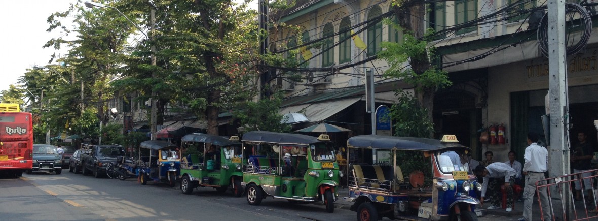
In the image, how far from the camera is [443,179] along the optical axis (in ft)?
32.4

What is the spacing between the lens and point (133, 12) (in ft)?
91.5

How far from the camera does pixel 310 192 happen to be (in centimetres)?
1352

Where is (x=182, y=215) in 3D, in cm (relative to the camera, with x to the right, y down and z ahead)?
(-274, 247, 1235)

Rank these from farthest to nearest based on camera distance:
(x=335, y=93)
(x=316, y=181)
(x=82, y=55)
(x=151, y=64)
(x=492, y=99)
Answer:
(x=82, y=55) → (x=151, y=64) → (x=335, y=93) → (x=492, y=99) → (x=316, y=181)

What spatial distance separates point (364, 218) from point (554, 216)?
3.74 m

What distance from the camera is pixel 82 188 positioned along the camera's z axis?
1967 centimetres

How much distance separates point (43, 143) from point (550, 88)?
7029cm

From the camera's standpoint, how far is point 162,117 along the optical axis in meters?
29.6

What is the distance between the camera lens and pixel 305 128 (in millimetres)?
18734

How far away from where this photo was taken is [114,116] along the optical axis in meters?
46.6

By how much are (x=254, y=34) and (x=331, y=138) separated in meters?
6.02

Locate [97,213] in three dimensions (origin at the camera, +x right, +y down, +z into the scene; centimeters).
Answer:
(-480, 245, 1251)

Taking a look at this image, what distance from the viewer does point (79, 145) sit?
50.7m

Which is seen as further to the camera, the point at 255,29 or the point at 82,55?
the point at 82,55

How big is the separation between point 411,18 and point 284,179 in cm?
547

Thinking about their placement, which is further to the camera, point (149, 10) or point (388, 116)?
point (149, 10)

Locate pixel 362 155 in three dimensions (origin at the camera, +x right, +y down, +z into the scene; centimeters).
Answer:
(259, 183, 2156)

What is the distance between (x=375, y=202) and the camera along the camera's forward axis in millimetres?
10977

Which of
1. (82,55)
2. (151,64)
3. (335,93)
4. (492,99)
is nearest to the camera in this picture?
(492,99)

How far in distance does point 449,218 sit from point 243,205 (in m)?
6.85

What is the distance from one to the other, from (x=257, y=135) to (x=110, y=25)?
24495 mm

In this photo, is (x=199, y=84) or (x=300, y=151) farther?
(x=199, y=84)
